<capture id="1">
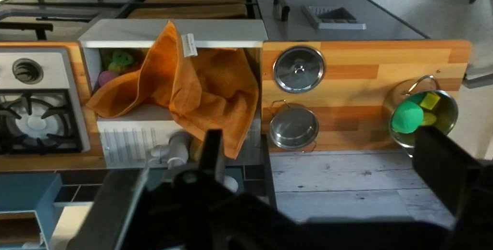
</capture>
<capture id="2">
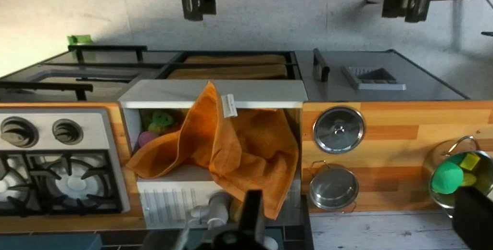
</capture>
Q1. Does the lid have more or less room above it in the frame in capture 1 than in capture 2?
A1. less

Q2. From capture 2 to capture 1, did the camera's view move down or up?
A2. down

